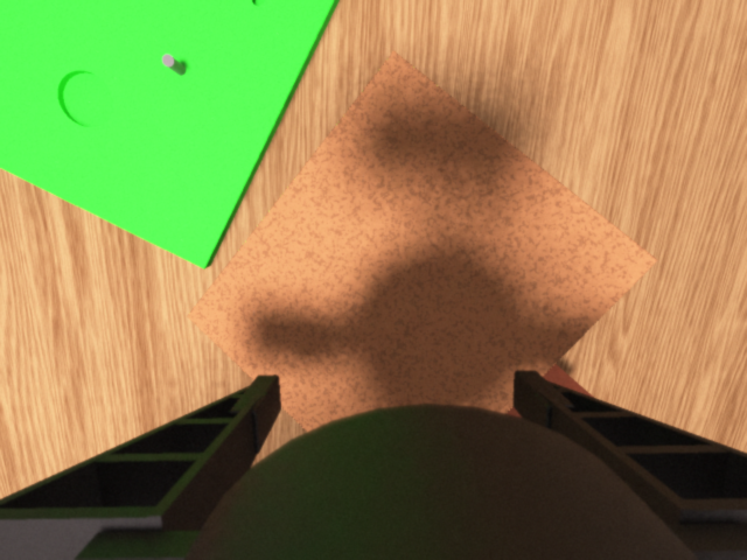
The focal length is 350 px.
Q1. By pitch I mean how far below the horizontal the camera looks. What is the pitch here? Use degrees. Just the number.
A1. 76

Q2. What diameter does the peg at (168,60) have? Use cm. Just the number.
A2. 0.5

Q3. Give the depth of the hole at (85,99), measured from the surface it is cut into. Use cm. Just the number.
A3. 0.4

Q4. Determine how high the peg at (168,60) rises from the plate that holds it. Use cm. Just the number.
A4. 1.2

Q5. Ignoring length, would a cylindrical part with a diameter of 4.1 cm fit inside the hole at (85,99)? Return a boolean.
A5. False

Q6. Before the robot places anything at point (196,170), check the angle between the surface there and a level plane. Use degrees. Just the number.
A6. 0

